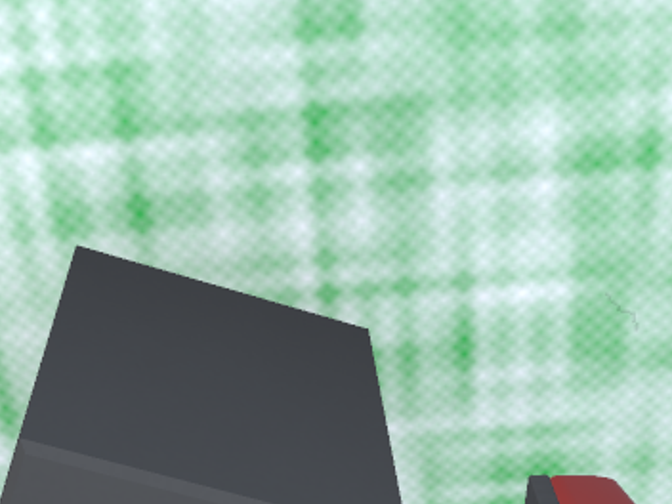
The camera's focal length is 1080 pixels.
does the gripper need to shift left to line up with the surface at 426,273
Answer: no
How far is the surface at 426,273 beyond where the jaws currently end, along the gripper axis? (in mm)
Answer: 39 mm
